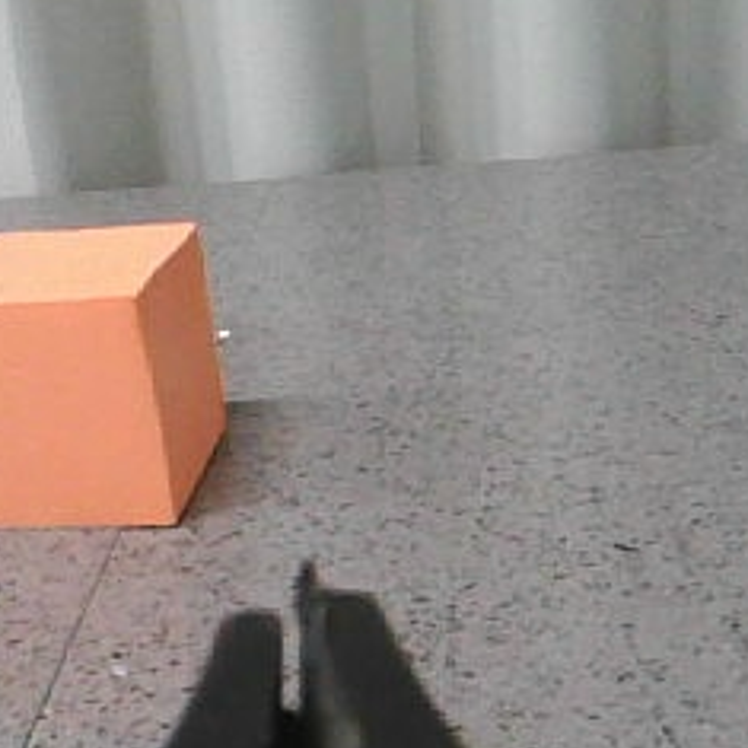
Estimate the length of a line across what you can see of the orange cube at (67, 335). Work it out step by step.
Physical size ≈ 8.1 cm
Endpoints: (61, 231), (79, 526)
Size in the image = √((79 − 61)² + (526 − 231)²) = 296 px
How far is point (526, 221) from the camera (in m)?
0.609
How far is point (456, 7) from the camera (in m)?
0.695
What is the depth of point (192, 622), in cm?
34.8
